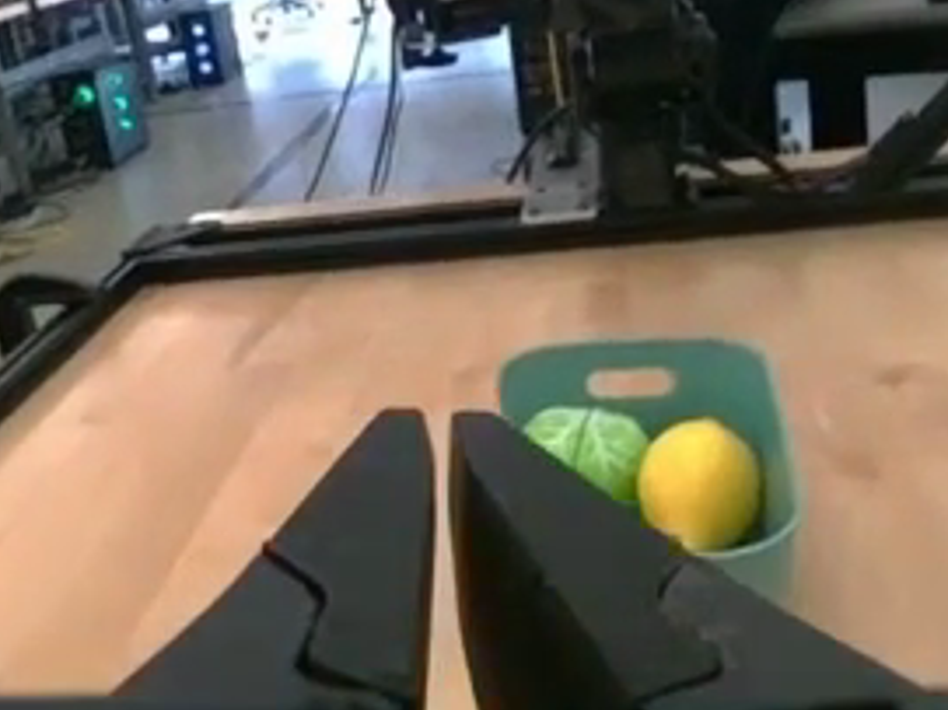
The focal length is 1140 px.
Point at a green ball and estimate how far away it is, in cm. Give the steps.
Position in the image: (592, 438)
Endpoints: (554, 409), (639, 470)
Size in pixels = √((639 - 554)² + (470 - 409)²) = 105 px
Real size ≈ 4.0 cm
Distance from the camera = focal length · real size / size in pixels = 1140 · 4.0 / 105 = 43.4 cm
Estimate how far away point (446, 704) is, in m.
0.37
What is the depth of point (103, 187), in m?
4.62
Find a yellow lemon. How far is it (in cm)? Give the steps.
Position in the image: (701, 466)
Endpoints: (641, 486), (760, 486)
Size in pixels = 760 - 641 = 119 px
Real size ≈ 4.3 cm
Distance from the camera = focal length · real size / size in pixels = 1140 · 4.3 / 119 = 41.2 cm
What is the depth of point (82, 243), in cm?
392.0
